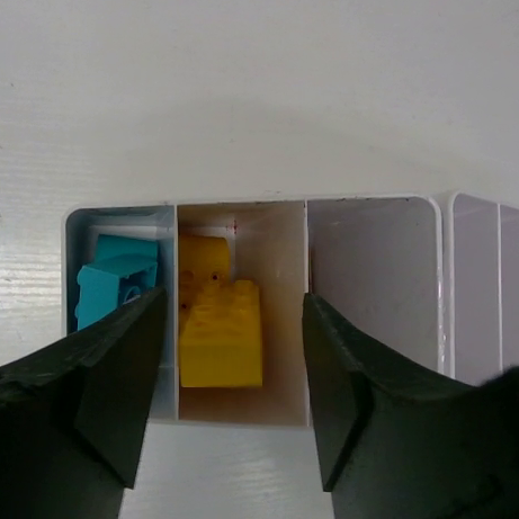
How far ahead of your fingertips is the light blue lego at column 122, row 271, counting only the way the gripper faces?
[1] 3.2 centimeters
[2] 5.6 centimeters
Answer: 1
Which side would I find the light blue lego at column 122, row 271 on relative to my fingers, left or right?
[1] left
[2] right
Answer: 1
